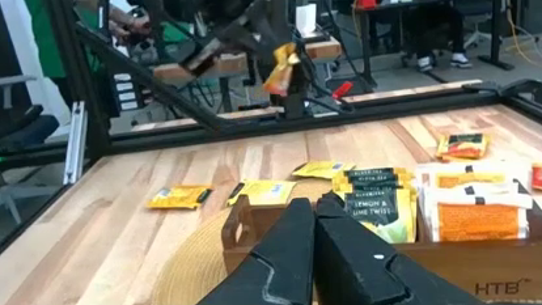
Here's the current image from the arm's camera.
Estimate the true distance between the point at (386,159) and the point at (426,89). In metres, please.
0.342 metres
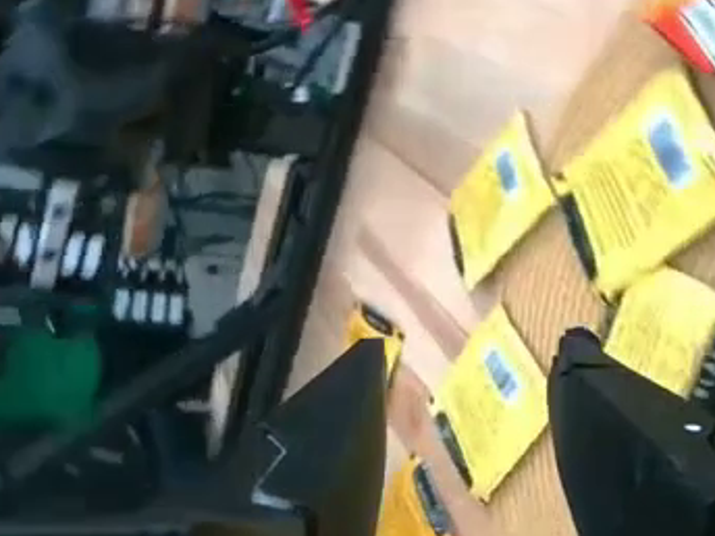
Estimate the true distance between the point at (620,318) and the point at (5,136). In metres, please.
0.262 metres
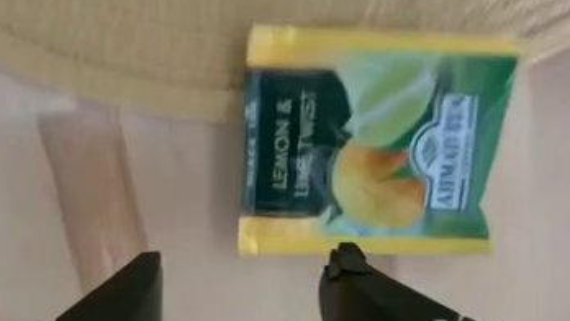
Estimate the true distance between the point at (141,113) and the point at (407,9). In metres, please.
0.081 metres
